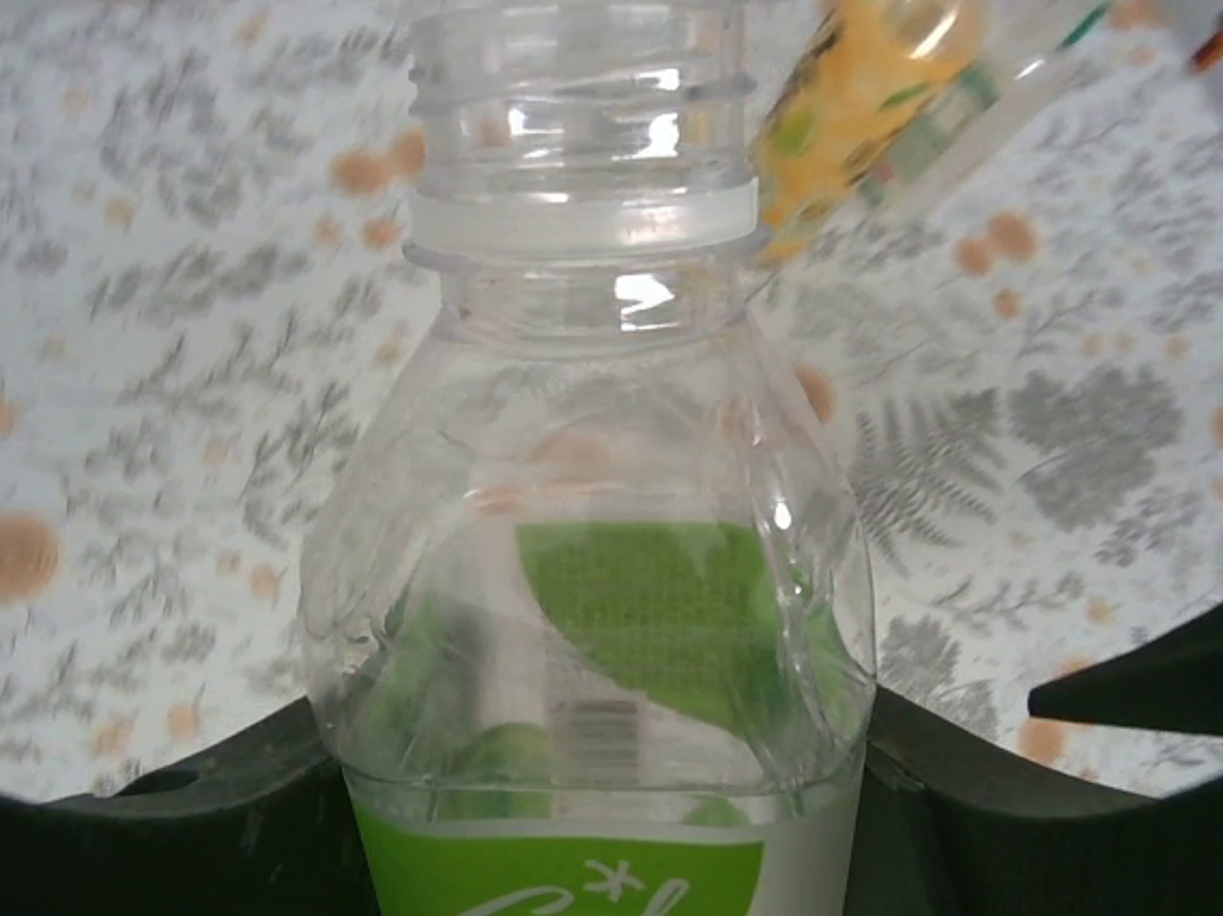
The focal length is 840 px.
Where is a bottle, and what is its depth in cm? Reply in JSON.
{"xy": [884, 54], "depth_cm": 35.4}
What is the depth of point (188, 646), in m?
0.377
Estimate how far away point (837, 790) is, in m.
0.080
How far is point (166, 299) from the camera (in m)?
0.413
